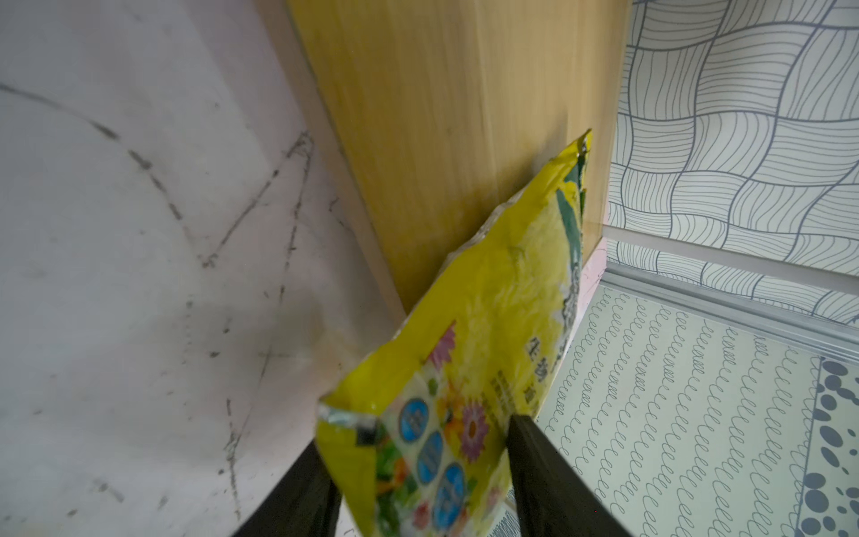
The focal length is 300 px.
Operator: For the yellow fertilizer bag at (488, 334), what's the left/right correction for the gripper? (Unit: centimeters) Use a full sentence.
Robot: The lateral move that lines the hand up with the yellow fertilizer bag at (488, 334) is 1.8 centimeters right.
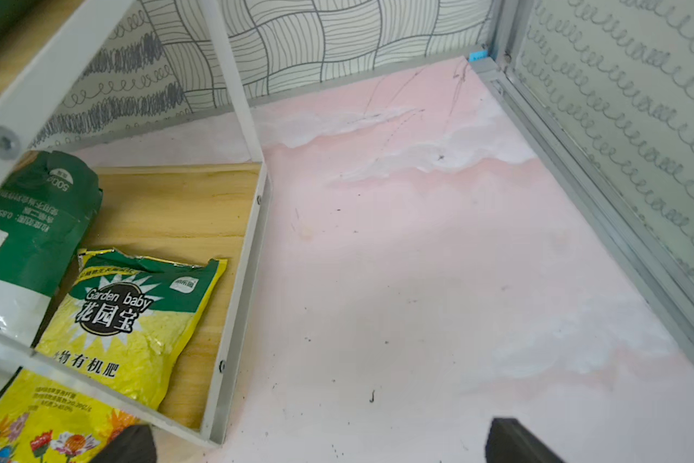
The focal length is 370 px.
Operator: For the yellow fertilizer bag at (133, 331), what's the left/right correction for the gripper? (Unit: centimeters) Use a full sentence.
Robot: The lateral move that lines the hand up with the yellow fertilizer bag at (133, 331) is 11.0 centimeters left.
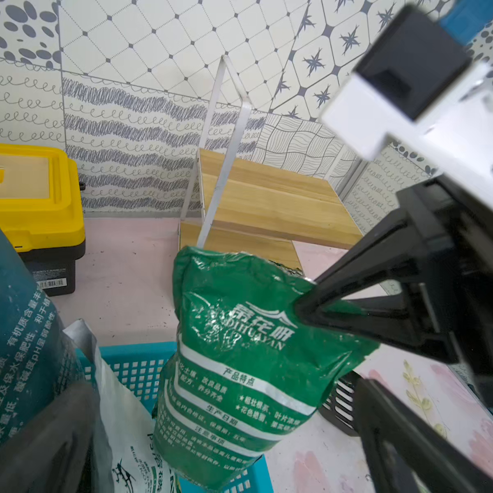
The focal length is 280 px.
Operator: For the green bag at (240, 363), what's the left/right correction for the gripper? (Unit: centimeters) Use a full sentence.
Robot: The lateral move that lines the hand up with the green bag at (240, 363) is 1.0 centimeters right.
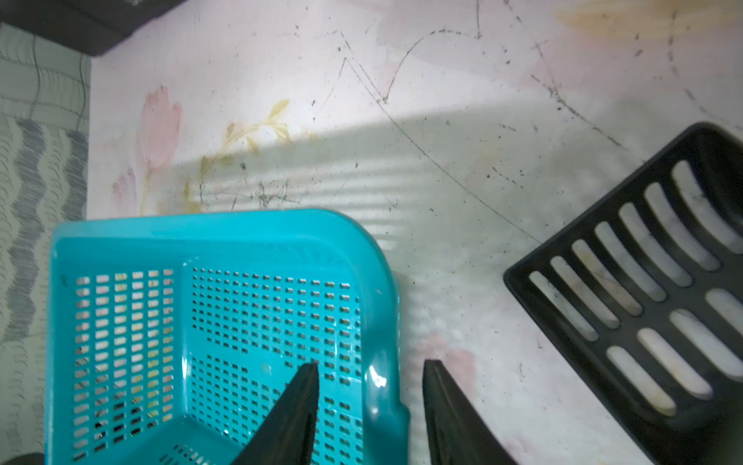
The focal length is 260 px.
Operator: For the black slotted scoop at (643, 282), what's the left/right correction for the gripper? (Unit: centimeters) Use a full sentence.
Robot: The lateral move that lines the hand up with the black slotted scoop at (643, 282) is 13.6 centimeters right.
